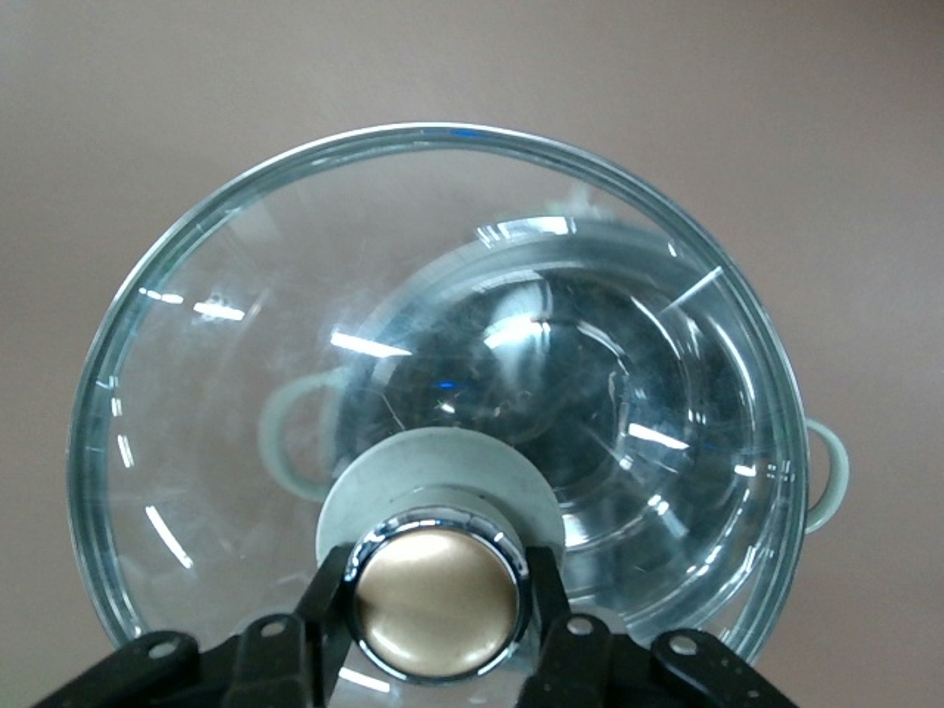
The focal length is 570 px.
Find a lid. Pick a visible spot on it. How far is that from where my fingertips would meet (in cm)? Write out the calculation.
Where the fingertips would meet: pixel (440, 576), depth ≈ 16.4 cm
Lid: pixel (394, 279), depth ≈ 19.7 cm
Forward = object depth - fingertip depth = 19.7 - 16.4 = 3.3 cm
Right of the fingertips ≈ -1.8 cm
Down from the fingertips ≈ -9.0 cm
Straight-line distance = √(forward² + right² + down²) = √(3.3² + (-1.8)² + (-9.0)²) = 9.8 cm
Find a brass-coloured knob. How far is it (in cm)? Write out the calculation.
Pixel: (437, 590)
Opposite edges: (356, 604), (516, 604)
Apparent span = 516 - 356 = 160 px
Physical span ≈ 3.8 cm
Distance from the camera = focal length · physical span / apparent span = 570 · 3.8 / 160 = 13.5 cm
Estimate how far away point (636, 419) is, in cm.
19.8
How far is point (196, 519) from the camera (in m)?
0.200
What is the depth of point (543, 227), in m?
0.179
